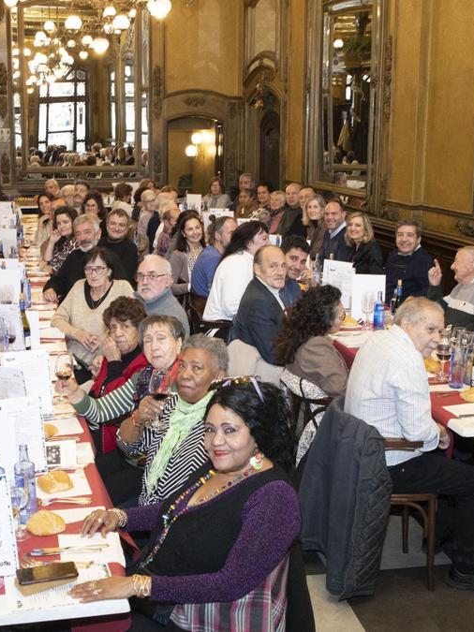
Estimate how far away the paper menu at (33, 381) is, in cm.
381.1
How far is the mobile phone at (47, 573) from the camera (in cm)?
272.0
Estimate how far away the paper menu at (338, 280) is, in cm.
693.0
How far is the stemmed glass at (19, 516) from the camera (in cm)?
312.7
